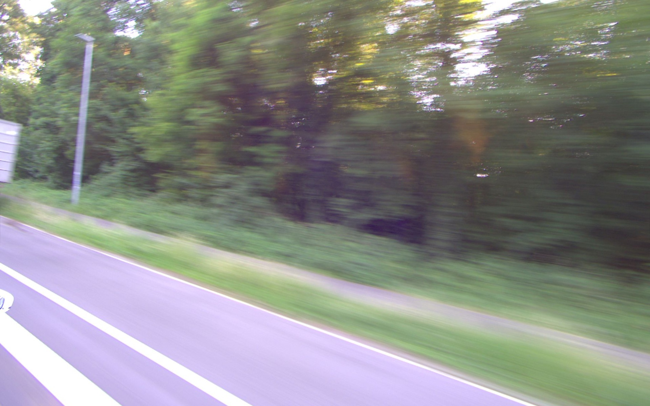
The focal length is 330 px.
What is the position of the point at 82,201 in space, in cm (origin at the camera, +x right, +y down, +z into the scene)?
(-1291, -54, 1769)

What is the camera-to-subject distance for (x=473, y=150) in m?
11.3

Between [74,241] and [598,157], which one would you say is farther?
[598,157]

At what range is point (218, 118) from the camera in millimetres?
12270

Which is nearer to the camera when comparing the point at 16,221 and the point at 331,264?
the point at 331,264

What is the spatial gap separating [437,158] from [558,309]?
5218 mm

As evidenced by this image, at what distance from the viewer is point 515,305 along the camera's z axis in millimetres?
7225

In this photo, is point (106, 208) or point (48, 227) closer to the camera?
point (48, 227)

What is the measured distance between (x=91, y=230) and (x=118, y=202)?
27.5 ft

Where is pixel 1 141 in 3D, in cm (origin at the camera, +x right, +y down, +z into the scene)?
(-1123, -236, 1155)

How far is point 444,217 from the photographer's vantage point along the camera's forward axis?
10.5m

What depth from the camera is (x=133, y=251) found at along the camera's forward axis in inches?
309

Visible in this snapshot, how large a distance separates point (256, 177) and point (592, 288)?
36.3 feet

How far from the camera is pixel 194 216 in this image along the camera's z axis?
12959 mm

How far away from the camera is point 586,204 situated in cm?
934

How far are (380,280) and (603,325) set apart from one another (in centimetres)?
445

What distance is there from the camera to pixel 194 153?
1377 centimetres

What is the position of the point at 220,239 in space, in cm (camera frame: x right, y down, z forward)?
(-354, 87, 1112)

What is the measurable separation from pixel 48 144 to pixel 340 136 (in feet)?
66.0

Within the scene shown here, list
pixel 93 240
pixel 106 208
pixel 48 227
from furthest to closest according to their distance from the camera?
pixel 106 208 > pixel 48 227 > pixel 93 240

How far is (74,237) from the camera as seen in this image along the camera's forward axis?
8883 millimetres

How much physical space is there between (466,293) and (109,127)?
21.6m

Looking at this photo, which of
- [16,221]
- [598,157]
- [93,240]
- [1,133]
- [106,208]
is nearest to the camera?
[93,240]
